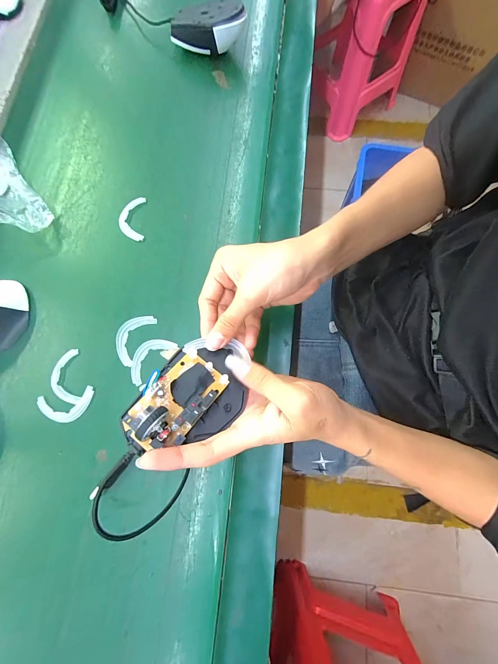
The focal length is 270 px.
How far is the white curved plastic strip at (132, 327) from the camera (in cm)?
32.2
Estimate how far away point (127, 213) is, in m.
0.357
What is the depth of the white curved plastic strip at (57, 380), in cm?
31.2
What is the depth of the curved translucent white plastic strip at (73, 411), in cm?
30.5
